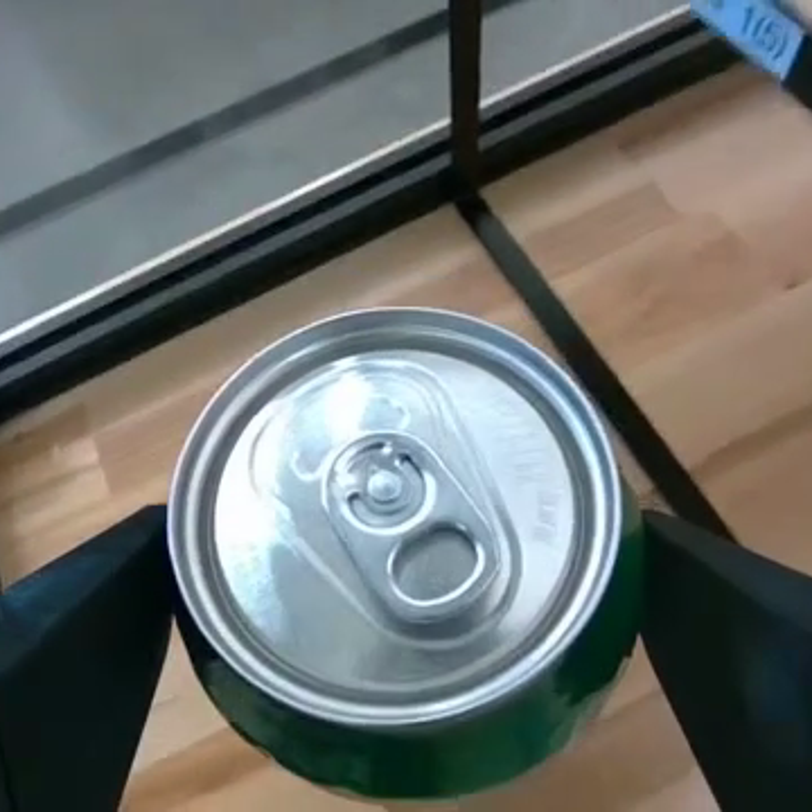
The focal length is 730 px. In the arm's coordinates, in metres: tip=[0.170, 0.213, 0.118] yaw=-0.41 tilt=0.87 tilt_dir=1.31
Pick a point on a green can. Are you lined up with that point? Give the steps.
Green can: at (393, 542)
Where the gripper would land if lowered vertically: (403, 540)
Offset right in the image ≈ 0.000 m
Offset up in the image ≈ -0.008 m
Image right, in the arm's axes = (cos(yaw), sin(yaw)) = (cos(-0.41), sin(-0.41)) = (0.917, -0.399)
Image up, in the arm's axes = (-sin(yaw), cos(yaw)) = (0.399, 0.917)
Move = offset right × image right + offset up × image up = 0.000 × (0.917, -0.399) + (-0.008) × (0.399, 0.917) = (-0.003, -0.007) m
New position = tip + move = (0.170, 0.213) + (-0.003, -0.007) = (0.167, 0.206) m
Length of the move = √((-0.003)² + (-0.007)²) = 0.008 m
Lined up (within 0.02 m)? 0.008 < 0.02, so yes
